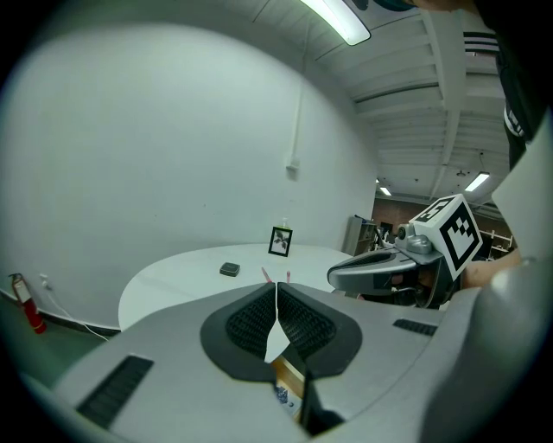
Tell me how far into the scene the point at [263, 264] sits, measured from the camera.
around 0.60 m
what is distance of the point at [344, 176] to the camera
around 1.32 m
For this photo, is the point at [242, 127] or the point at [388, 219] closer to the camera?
the point at [242, 127]
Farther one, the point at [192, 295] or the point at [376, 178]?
the point at [376, 178]
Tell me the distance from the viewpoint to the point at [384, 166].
around 2.88 m
